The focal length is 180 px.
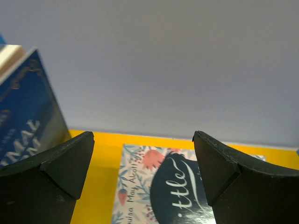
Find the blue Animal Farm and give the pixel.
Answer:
(23, 117)

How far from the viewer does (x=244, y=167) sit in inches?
2.89

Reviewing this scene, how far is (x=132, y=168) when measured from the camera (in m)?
0.228

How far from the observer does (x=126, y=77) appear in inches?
18.78

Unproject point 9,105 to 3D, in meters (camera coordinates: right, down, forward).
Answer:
(-0.108, -0.007, 0.137)

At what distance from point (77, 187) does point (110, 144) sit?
0.700 feet

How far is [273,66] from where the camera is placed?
0.443m

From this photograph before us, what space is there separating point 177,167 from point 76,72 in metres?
0.368

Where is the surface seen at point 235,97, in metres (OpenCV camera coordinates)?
(0.245, -0.049, 0.524)

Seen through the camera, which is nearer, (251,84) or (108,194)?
(108,194)

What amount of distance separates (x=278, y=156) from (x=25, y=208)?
0.412 metres

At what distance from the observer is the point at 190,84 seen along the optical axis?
48.9cm

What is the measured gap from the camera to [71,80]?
19.19 inches

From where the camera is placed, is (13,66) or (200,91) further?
(200,91)

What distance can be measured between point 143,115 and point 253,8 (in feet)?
1.261

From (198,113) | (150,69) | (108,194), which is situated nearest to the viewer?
(108,194)

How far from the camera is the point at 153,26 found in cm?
37.5

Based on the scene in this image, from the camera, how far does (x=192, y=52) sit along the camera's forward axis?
41.9 cm
